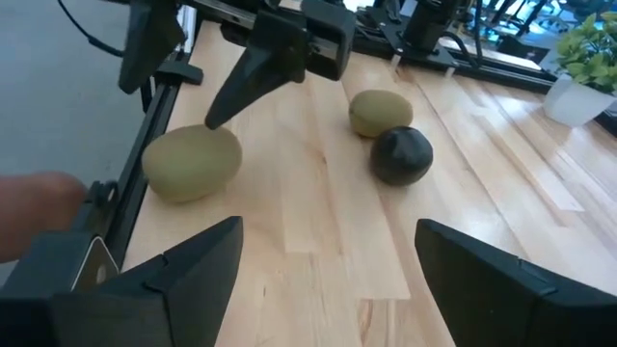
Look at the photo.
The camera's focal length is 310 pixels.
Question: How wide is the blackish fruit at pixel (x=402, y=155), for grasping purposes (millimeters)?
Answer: 57 millimeters

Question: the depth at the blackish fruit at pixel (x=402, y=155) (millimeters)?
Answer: 280 millimeters

